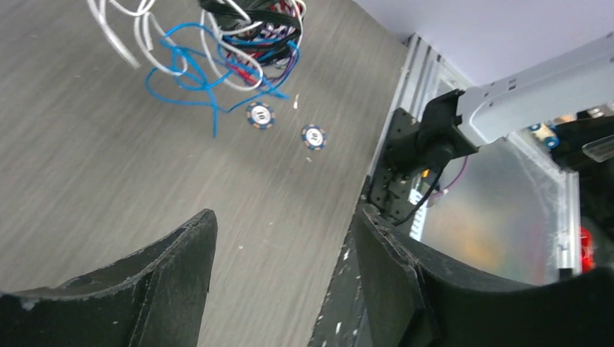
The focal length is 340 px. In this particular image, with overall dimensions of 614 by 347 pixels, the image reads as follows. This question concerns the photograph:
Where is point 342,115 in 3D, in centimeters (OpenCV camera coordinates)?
(5.5, -9.3, 54.4)

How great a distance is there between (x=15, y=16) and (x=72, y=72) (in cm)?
7.7

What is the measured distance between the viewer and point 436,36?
70.9 cm

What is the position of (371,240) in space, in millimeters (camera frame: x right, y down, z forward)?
(22, 24, 120)

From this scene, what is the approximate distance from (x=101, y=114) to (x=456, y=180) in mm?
579

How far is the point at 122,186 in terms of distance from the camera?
1.159ft

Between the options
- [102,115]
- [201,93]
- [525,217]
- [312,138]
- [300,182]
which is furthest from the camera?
[525,217]

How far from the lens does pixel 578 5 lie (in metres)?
0.575

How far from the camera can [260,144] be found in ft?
1.489

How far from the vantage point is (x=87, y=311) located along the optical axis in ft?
0.169

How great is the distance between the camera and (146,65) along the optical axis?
404 millimetres

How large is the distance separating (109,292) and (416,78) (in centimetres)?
69.5

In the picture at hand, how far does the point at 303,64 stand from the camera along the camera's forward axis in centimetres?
53.4

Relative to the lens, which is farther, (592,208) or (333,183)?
(592,208)

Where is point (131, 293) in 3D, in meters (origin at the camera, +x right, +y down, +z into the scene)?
(-0.035, 0.024, 0.066)

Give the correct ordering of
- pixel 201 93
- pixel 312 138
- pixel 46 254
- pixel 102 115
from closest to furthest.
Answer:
pixel 46 254, pixel 102 115, pixel 201 93, pixel 312 138

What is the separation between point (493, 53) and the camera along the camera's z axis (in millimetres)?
692

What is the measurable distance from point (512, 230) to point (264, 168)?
53.5cm

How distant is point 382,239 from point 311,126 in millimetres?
408

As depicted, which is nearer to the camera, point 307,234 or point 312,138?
point 307,234

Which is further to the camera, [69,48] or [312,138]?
[312,138]

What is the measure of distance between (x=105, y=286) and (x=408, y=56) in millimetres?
709

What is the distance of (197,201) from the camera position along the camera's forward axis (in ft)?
1.276
